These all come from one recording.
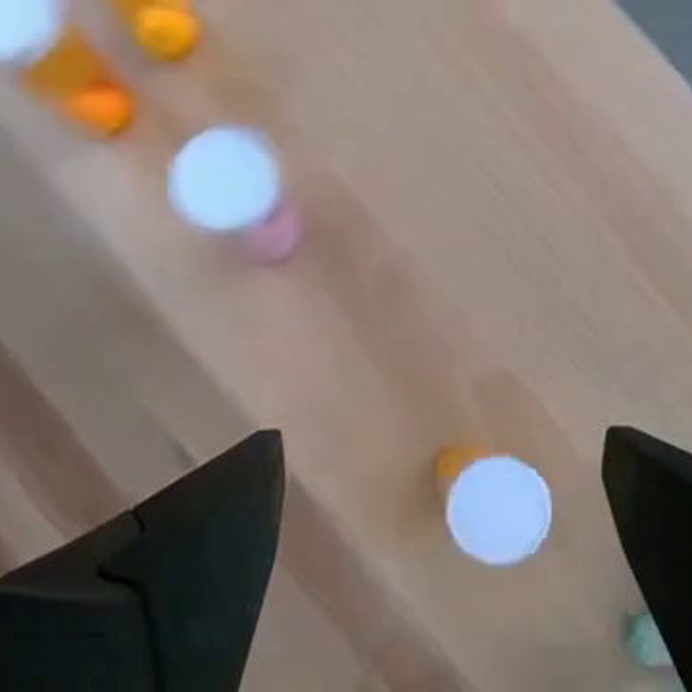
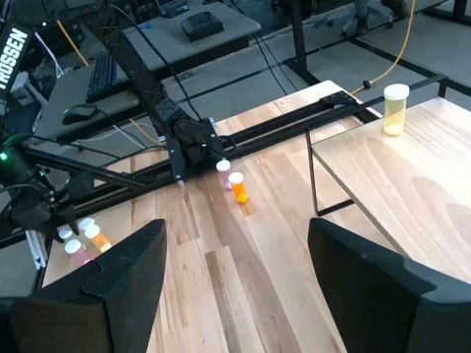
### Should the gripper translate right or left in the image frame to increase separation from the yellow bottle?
Left.

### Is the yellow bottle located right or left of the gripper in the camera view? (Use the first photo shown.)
Left.

